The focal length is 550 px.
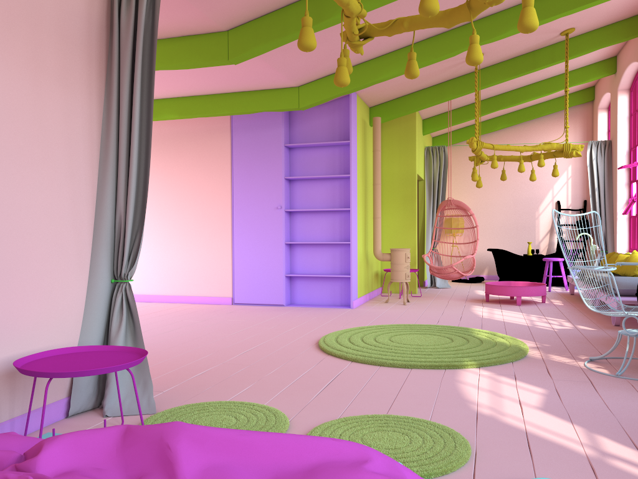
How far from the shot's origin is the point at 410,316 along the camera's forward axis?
23.0ft

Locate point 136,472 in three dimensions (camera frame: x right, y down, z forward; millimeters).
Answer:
(-504, 625, 1527)

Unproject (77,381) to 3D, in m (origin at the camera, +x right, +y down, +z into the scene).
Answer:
(-1.40, 0.79, 3.21)

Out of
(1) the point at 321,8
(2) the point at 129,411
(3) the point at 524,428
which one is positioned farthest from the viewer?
(1) the point at 321,8

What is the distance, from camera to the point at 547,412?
321 centimetres

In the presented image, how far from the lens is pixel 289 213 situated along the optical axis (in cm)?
820

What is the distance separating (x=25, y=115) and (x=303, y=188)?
17.8 ft

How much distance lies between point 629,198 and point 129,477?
10.1m

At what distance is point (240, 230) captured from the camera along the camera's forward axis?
8.18m

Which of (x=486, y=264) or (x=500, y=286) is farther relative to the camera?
(x=486, y=264)

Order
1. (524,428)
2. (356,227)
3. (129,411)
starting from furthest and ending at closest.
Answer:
1. (356,227)
2. (129,411)
3. (524,428)

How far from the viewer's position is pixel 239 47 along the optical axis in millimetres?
5087

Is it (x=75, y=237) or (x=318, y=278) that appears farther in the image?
(x=318, y=278)

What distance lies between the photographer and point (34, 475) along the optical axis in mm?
1382

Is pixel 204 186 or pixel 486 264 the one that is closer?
pixel 204 186

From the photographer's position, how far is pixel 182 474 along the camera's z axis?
57.7 inches

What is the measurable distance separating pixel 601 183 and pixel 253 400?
8751mm

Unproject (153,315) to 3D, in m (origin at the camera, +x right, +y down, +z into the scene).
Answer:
(-2.15, 0.91, 7.18)

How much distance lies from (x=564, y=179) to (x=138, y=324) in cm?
1083

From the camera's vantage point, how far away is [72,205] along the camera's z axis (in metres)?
3.22

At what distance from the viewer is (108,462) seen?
1.56 m

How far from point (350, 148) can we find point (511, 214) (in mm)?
5984

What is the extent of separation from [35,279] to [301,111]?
5.75 meters
